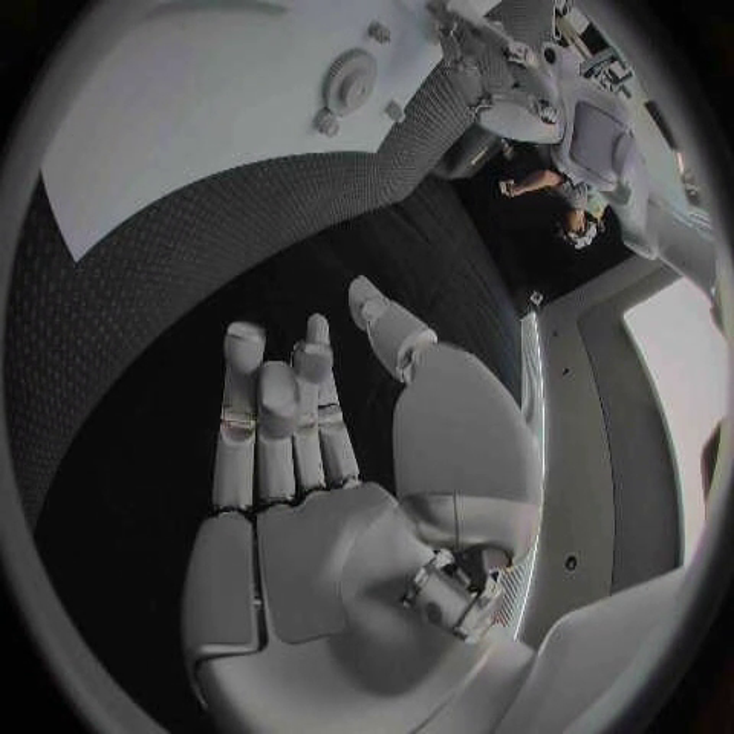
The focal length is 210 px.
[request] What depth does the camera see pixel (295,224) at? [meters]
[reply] 0.300
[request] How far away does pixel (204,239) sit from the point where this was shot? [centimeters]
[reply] 16.3
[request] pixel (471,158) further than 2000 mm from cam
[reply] nope
